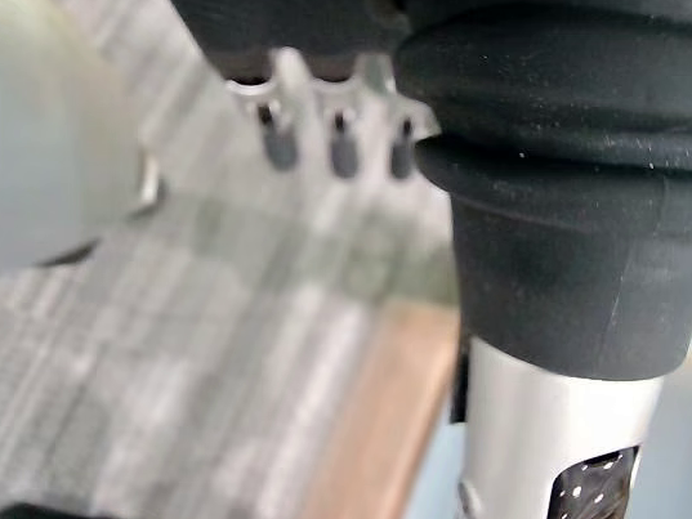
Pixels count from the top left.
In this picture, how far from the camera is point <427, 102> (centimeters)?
6.8 centimeters
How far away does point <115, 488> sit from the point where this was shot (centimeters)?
48.4 centimeters
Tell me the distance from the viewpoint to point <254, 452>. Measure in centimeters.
55.8 centimeters
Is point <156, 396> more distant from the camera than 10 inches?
Yes
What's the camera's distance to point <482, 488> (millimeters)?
80 millimeters
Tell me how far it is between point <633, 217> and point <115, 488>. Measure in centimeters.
60.4 centimeters
